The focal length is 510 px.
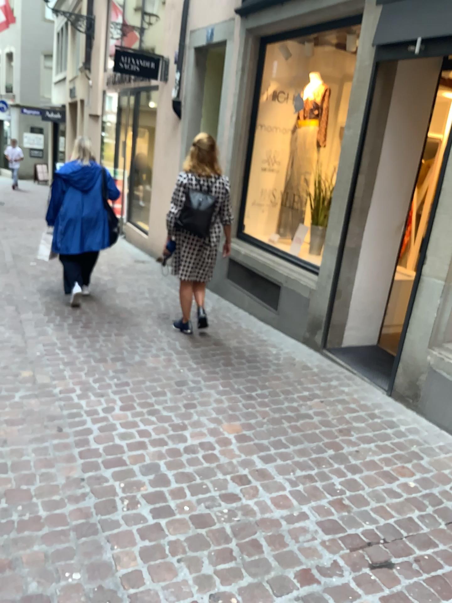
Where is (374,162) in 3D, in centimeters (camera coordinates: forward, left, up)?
(367, -108, 96)

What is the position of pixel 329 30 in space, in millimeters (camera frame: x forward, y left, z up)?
(4070, -838, 2118)

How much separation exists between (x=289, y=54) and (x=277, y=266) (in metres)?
1.97

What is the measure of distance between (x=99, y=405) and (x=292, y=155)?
318cm

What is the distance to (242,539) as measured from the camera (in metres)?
1.97

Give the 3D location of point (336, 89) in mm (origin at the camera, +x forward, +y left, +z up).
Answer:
(4145, -911, 1676)

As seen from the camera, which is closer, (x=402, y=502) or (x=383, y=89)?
(x=402, y=502)

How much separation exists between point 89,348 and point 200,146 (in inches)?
69.9

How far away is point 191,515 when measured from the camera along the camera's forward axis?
2.08 meters

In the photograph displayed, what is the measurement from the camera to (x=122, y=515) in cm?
205

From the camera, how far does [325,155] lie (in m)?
4.56

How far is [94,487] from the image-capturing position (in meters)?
2.21

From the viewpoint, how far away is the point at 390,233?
3984 mm

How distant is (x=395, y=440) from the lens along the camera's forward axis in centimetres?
279

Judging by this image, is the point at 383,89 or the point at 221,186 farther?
the point at 221,186

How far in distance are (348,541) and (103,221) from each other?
145 inches

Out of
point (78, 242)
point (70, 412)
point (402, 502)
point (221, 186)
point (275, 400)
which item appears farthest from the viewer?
point (78, 242)

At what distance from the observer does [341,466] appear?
2516mm

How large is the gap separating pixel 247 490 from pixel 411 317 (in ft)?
5.17

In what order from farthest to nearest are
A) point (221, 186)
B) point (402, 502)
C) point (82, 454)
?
point (221, 186) > point (82, 454) > point (402, 502)

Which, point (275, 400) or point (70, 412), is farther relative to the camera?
point (275, 400)

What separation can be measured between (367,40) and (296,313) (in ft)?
6.93

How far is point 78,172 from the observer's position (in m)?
4.68
